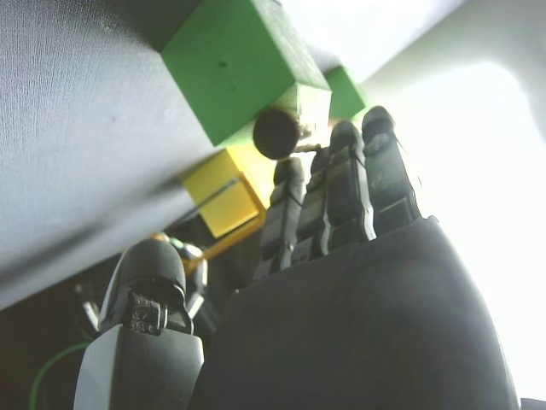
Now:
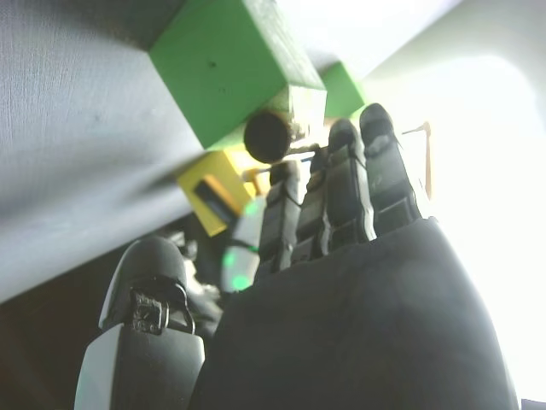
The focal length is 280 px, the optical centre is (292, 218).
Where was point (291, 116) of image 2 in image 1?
[299, 114]
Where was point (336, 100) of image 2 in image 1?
[338, 102]
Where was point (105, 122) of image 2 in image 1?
[121, 123]
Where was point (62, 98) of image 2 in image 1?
[84, 99]
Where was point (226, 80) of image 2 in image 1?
[239, 80]
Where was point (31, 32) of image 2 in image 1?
[62, 36]
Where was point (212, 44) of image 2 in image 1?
[225, 47]
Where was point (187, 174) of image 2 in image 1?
[194, 176]
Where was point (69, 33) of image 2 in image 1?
[96, 37]
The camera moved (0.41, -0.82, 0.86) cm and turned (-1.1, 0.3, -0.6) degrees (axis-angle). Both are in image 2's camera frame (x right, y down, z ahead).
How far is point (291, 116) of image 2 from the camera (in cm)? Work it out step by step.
In image 1: (299, 114)
Lens distortion: small
Corrected for the turn = (299, 114) rotated by (1.1, -0.3, 0.6) degrees = (299, 108)
Disparity in x = 299 - 291 = 8 px, too small to triangulate
Depth ≈ 14.3 cm
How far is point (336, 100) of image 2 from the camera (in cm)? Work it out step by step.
In image 1: (338, 102)
Lens distortion: small
Corrected for the turn = (338, 102) rotated by (1.1, -0.3, 0.6) degrees = (338, 96)
Disparity in y = 96 - 100 = -4 px, too small to triangulate
Depth ≈ 36.4 cm
